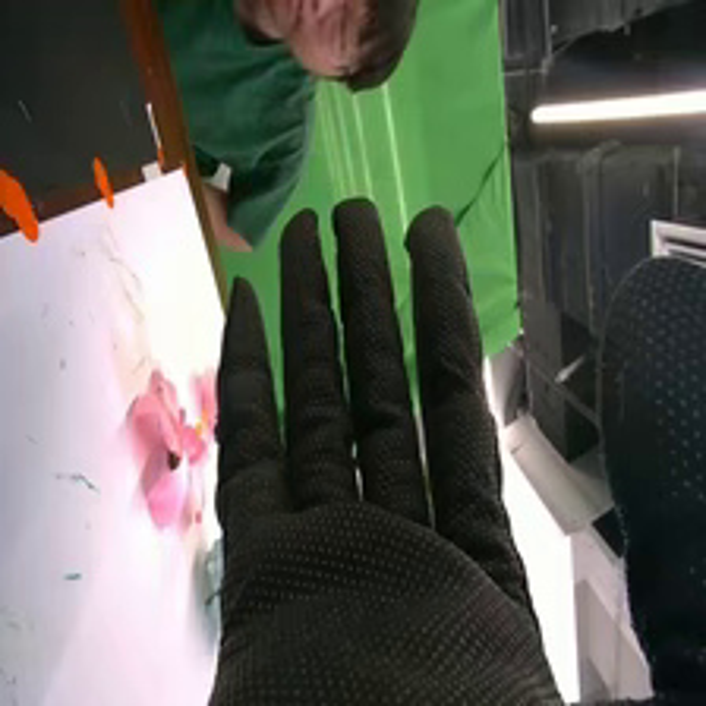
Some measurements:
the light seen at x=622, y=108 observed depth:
127.8 centimeters
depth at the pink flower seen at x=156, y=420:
23.2 centimeters
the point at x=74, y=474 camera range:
16.4 centimeters
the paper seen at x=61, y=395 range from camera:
16.6 centimeters
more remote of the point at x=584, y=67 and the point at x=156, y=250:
the point at x=584, y=67
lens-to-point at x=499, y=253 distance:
123.2 centimeters
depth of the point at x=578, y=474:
192.2 centimeters
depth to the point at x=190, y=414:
30.2 centimeters
